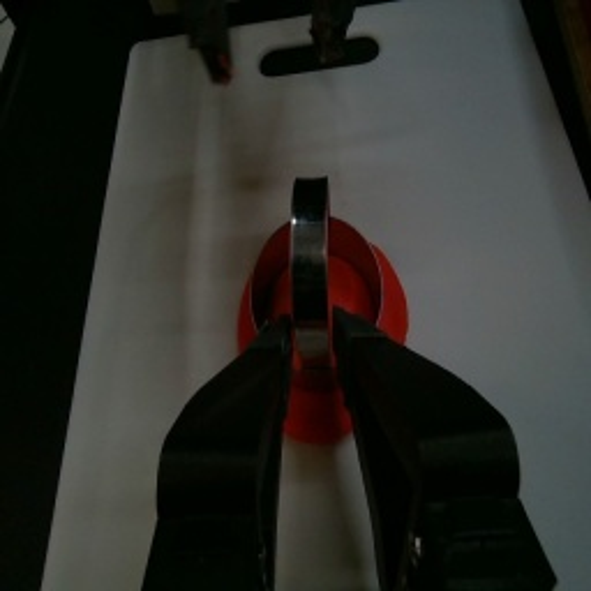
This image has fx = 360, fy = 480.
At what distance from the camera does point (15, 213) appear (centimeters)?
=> 21.8
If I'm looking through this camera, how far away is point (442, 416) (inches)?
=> 3.0
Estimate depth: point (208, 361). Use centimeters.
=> 17.9
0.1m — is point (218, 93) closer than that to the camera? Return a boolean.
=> false
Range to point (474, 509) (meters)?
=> 0.070
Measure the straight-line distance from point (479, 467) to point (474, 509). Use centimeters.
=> 0.6
